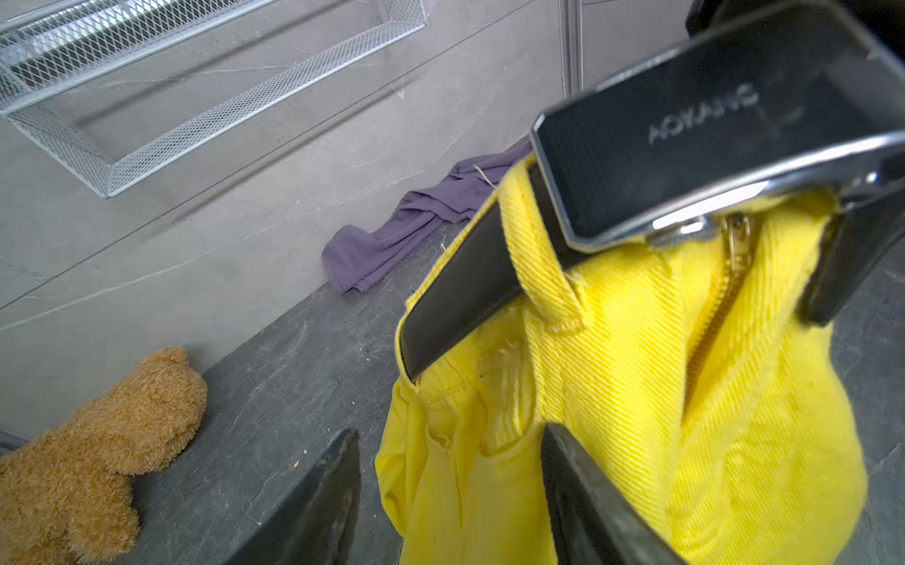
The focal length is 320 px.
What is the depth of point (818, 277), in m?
0.086
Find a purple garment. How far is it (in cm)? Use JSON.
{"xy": [359, 254], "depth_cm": 56.1}
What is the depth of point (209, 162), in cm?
45.2
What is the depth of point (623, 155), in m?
0.073
